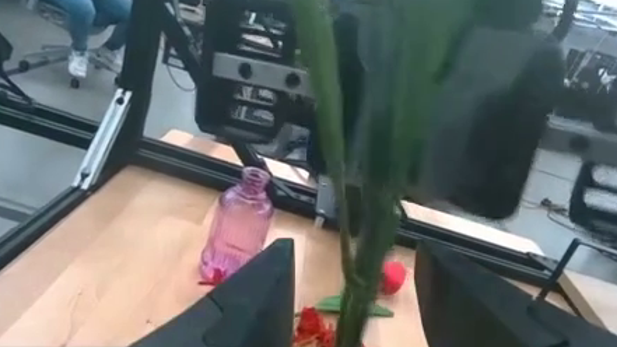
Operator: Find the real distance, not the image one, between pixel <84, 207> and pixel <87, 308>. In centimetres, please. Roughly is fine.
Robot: About 17 cm apart.
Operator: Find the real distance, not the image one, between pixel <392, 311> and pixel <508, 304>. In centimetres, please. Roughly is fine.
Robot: About 50 cm apart.
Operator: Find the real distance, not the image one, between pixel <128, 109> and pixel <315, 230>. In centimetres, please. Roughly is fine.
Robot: About 31 cm apart.
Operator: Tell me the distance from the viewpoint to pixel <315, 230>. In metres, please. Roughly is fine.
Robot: That's 0.67 m.
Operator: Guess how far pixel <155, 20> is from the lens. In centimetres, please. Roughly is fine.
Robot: 60 cm or so.
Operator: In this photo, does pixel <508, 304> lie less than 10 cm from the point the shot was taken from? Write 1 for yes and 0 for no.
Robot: 1
